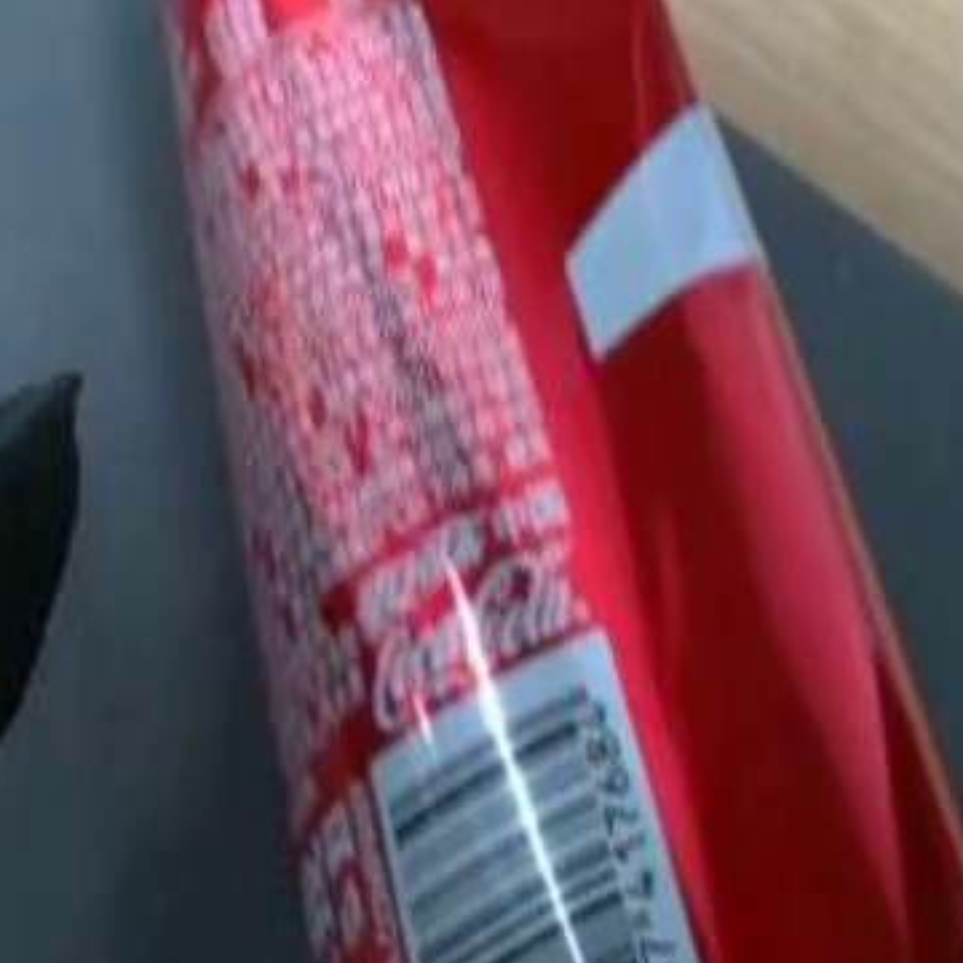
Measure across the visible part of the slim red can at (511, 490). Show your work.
Physical span ≈ 5.2 cm
Edges: (250, 585), (808, 383)
Span in the image = sqrt((808 - 250)^2 + (585 - 383)^2) = 593 px
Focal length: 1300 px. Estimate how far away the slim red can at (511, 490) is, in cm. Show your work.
Distance from the camera = focal length * physical span / span in the image = 1300 * 5.2 / 593 = 11.4 cm
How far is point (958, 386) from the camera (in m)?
0.197
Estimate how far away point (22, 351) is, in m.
0.157
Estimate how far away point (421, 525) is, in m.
0.104
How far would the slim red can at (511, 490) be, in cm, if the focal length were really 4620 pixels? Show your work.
Distance from the camera = focal length * physical span / span in the image = 4620 * 5.2 / 593 = 40.5 cm
